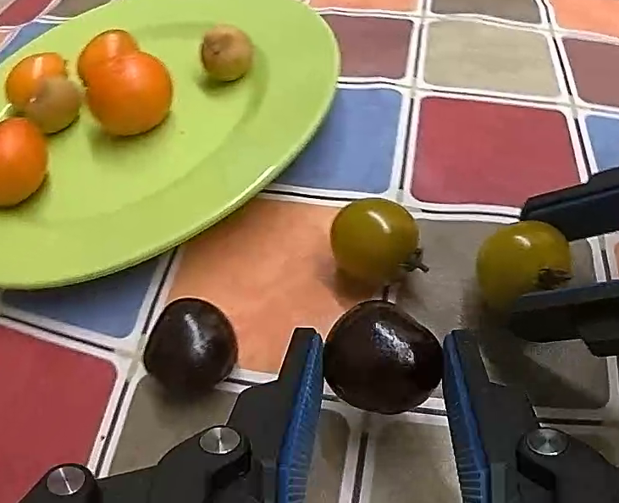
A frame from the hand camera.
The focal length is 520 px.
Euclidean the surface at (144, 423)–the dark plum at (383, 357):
3 inches
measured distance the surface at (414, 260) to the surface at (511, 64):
6 inches
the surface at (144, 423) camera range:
6 inches
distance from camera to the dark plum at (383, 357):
5 inches
